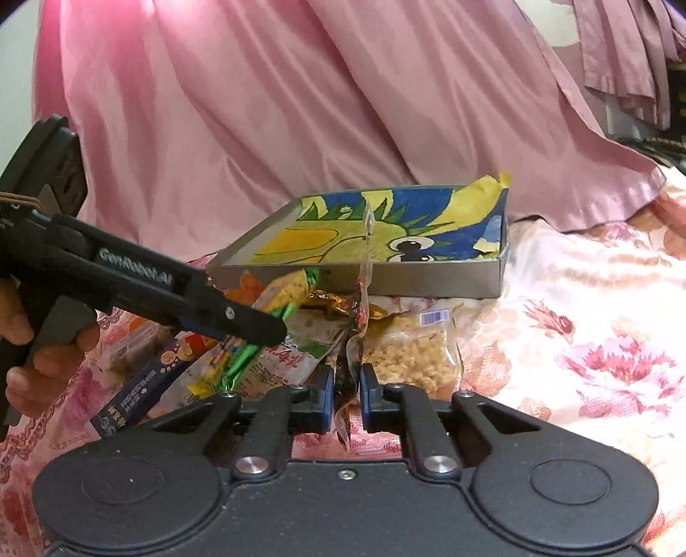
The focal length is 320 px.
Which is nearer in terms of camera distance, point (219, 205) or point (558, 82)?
point (558, 82)

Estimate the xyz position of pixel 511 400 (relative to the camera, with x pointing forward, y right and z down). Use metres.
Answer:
(0.170, 0.100, 0.064)

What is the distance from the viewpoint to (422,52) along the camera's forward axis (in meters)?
0.377

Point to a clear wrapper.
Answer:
(354,342)

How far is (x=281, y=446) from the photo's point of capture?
2.50 inches

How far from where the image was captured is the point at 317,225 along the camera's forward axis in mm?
503

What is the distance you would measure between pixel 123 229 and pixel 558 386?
73.4cm

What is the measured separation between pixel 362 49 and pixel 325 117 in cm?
14.5

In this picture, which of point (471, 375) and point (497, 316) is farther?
point (497, 316)

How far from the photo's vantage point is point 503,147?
0.407 m

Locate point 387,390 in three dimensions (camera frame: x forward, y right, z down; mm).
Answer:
(98, 13, 30)

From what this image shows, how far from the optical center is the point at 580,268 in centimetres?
24.6

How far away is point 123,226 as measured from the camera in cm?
53.9

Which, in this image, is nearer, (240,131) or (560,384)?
(560,384)

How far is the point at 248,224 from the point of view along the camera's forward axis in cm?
55.9

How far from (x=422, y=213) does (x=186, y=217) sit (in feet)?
1.482

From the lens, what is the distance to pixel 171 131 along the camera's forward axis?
0.531 metres

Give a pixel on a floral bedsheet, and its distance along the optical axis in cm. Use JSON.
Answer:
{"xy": [600, 334], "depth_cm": 19.0}

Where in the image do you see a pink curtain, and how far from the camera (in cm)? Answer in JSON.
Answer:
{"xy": [300, 107], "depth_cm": 48.7}

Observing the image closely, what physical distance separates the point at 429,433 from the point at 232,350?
14.1cm
